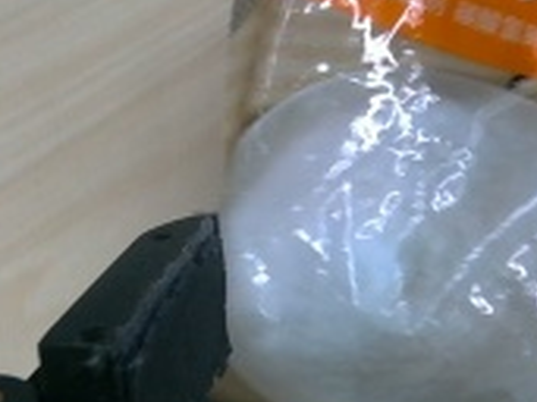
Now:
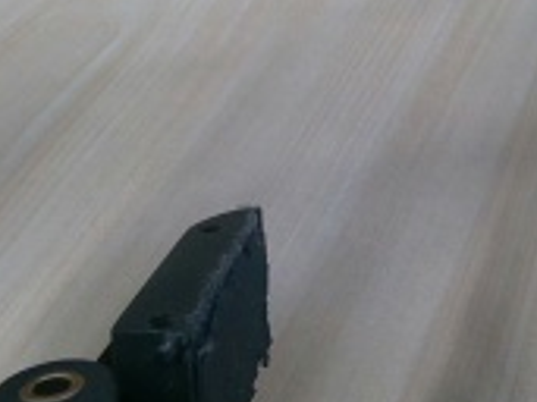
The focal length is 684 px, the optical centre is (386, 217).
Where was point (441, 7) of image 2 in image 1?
out of view
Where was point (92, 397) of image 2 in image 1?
on the gripper
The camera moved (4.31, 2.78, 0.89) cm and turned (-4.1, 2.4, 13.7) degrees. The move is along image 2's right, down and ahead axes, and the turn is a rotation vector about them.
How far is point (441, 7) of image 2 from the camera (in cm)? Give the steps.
Same point in image 1: out of view, so can't triangulate
Depth by eye: about 21.9 cm
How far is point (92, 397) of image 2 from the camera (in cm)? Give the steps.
Same point in image 1: it moves with the camera, so can't triangulate
Depth by eye: about 6.5 cm
